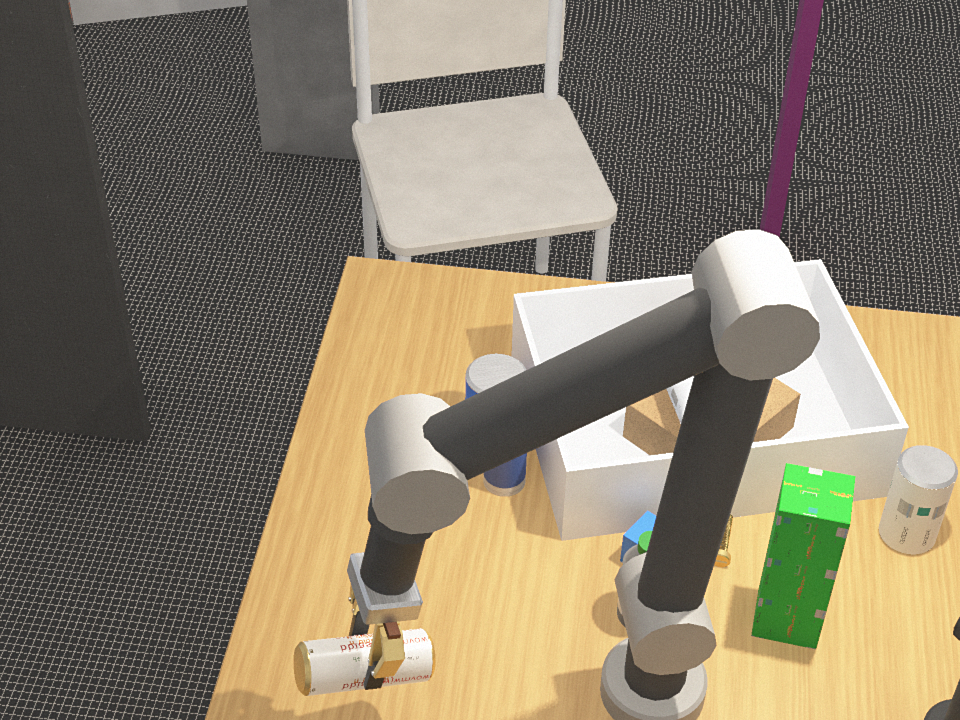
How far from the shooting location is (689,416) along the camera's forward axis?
1.366 m

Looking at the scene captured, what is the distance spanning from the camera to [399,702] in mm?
1657

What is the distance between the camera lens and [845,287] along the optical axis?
11.317 ft

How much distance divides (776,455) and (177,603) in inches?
54.73

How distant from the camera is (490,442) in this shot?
133.5 centimetres

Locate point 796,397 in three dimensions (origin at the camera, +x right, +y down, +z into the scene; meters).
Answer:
(0.384, 0.046, 1.902)

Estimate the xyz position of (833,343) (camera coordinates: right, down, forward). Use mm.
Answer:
(445, -21, 1973)

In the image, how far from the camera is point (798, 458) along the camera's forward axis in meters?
1.792

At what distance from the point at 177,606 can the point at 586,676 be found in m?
1.301

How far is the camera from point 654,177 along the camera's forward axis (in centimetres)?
372.7

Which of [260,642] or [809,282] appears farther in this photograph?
[809,282]

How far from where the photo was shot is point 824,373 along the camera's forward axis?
2.017 m

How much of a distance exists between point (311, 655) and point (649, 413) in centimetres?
55.9

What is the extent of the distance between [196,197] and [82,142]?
1.065 meters

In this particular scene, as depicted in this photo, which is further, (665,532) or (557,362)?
(665,532)

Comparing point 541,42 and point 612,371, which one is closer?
point 612,371

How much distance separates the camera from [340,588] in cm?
176.4
